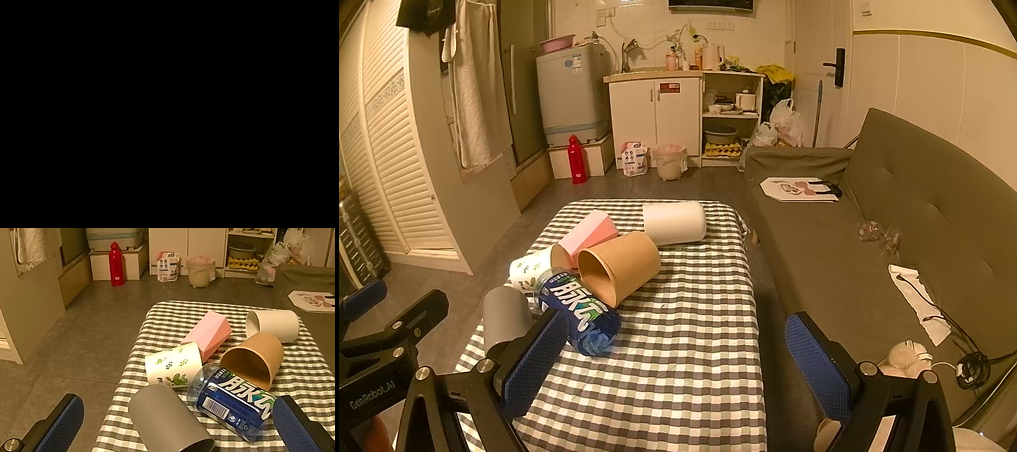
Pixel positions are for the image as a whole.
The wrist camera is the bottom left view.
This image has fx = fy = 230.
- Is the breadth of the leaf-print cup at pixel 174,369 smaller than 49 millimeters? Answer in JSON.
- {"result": false}
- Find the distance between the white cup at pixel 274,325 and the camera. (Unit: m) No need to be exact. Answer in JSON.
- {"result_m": 0.42}
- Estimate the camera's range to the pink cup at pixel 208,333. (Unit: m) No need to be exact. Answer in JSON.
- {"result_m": 0.40}
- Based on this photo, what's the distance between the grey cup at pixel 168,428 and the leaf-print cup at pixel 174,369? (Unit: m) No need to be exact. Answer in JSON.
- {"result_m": 0.11}
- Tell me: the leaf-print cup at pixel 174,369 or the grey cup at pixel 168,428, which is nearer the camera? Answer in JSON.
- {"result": "grey cup"}
